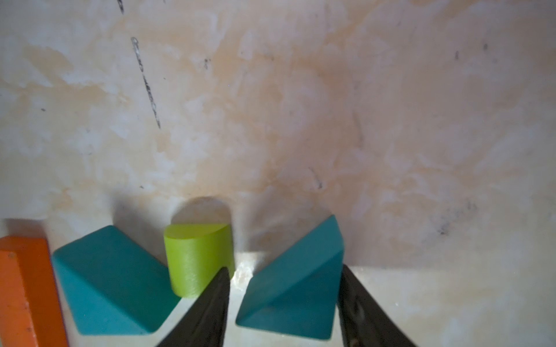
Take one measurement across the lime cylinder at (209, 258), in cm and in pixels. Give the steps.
Actual size ~ 3.2 cm
Endpoints: (167, 262), (233, 256)
Apparent size = sqrt((233 - 167)**2 + (262 - 256)**2) = 66 px
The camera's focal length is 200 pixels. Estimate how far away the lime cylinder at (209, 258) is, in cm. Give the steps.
Depth = focal length * actual size / apparent size = 200 * 3.2 / 66 = 9.7 cm
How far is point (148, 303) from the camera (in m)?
0.095
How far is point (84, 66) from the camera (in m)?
0.103
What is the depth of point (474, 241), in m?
0.094
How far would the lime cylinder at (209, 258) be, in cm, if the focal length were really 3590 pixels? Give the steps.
Depth = focal length * actual size / apparent size = 3590 * 3.2 / 66 = 174.1 cm
